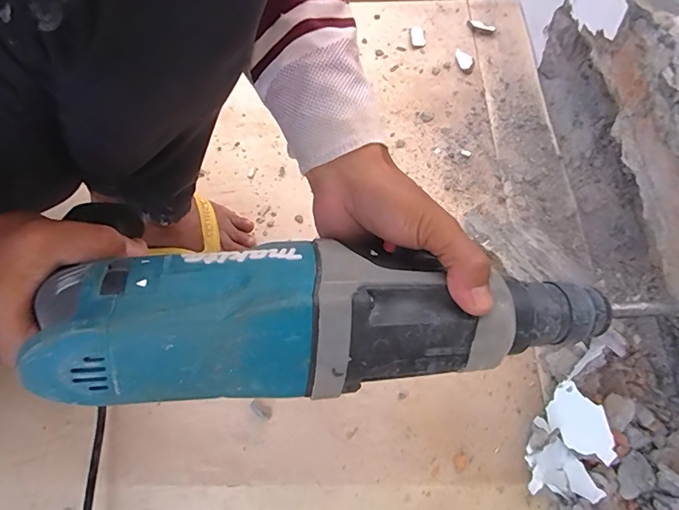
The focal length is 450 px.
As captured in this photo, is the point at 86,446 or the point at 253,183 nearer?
the point at 86,446

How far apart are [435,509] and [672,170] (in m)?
0.368

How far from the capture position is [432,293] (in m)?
0.246

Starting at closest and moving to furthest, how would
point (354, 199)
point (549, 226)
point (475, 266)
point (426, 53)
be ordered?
point (475, 266), point (354, 199), point (549, 226), point (426, 53)

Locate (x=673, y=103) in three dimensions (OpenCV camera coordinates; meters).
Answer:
(0.282, -0.128, 0.376)

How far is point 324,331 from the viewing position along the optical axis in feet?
0.728

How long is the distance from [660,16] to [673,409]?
1.217 feet

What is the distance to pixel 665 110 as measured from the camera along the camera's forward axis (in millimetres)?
386

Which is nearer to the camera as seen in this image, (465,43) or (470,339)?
(470,339)

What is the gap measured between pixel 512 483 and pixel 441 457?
2.62 inches

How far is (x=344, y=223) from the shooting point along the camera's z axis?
0.932ft

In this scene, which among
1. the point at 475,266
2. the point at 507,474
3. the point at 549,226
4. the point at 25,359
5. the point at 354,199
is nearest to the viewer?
the point at 25,359

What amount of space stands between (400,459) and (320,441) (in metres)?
0.079

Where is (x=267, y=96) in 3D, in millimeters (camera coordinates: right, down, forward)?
(-49, -106, 300)

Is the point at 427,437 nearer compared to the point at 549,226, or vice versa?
the point at 427,437

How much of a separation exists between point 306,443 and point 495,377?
201 mm

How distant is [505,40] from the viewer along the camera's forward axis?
2.184 feet

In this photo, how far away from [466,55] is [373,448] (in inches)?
21.52

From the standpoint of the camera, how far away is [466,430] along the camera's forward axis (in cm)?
43.6

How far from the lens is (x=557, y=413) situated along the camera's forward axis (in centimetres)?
41.3

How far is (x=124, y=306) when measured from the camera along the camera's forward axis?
0.698 ft

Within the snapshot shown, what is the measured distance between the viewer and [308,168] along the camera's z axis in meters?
0.292

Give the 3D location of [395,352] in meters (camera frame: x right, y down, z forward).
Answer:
(0.030, 0.052, 0.238)
